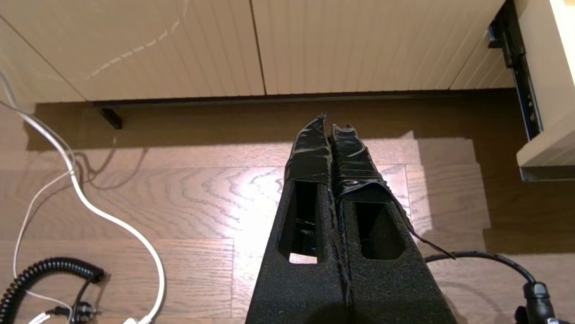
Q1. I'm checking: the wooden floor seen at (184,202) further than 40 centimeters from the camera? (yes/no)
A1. yes

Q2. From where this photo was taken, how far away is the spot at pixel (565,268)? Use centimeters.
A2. The spot at pixel (565,268) sits about 72.2 centimeters away.

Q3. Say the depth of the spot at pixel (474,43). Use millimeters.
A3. I'd estimate 583 millimeters.

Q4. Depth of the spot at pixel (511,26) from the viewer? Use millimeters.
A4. 517 millimeters from the camera.

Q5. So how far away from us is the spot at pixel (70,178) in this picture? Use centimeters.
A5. Estimated at 81.5 centimeters.

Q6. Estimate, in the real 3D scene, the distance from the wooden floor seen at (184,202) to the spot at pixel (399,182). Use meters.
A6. Roughly 0.409 meters.

